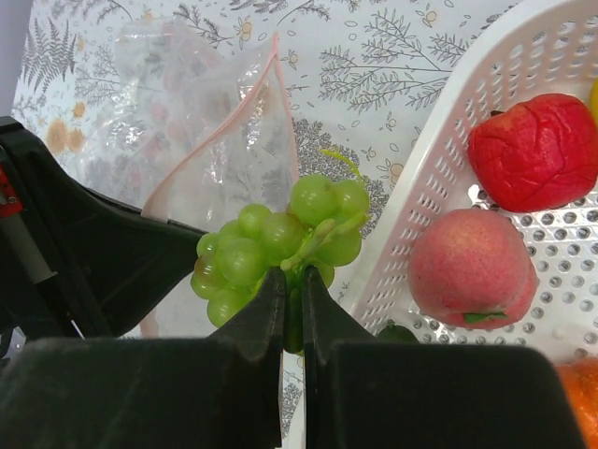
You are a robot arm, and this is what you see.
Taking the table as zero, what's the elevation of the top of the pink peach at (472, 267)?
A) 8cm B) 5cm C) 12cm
A
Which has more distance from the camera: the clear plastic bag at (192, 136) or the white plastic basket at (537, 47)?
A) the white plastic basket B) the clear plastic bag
B
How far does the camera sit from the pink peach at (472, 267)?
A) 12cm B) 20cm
B
